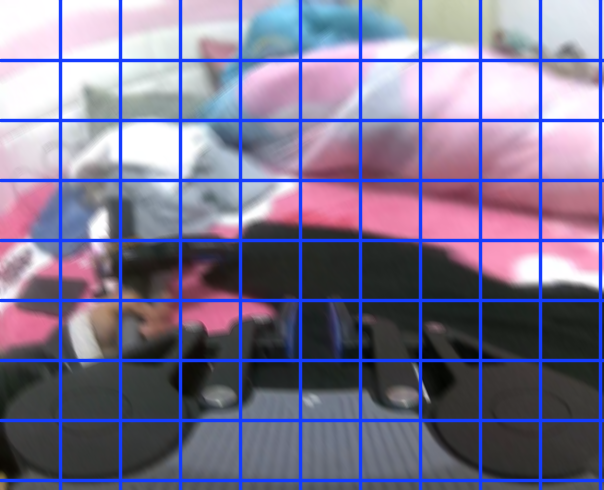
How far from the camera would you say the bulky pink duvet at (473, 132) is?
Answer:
15.9 inches.
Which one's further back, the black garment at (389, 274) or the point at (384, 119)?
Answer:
The point at (384, 119).
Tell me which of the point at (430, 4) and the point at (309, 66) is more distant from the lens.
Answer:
The point at (430, 4).
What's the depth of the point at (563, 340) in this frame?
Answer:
9.6 inches.
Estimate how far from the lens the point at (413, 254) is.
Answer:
15.5 inches.
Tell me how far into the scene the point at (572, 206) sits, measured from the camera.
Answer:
15.0 inches.
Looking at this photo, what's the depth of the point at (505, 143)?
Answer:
15.4 inches.
